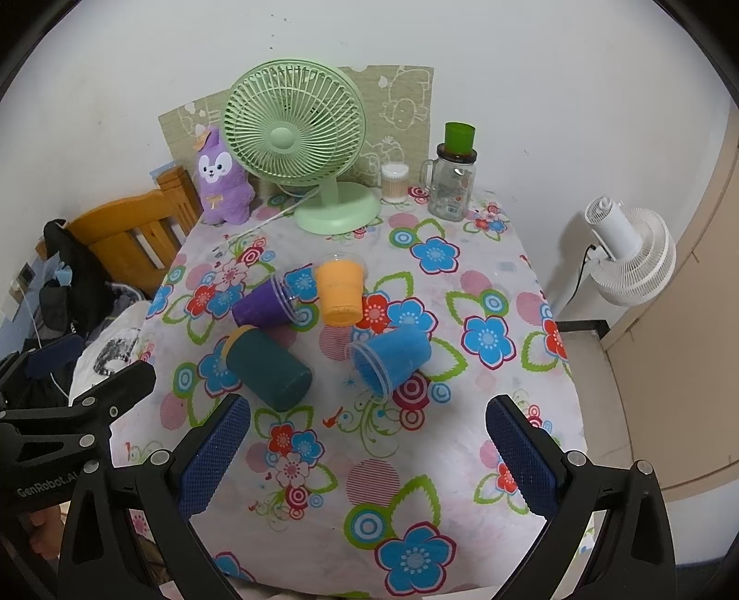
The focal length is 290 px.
In this picture, how far from the camera is point <160, 179>? (Unit: inches)
=> 19.2
Is the separation between point <256, 395> and the camera under 7.1 in?
=> No.
How far does the camera sit from the purple cup? (Unit: inches)
=> 13.8
How far away from the viewer does the orange cup sit? (Unit: inches)
=> 14.0
Find the distance between the blue cup at <390, 358> and the camera. (Unit: inches)
=> 11.5
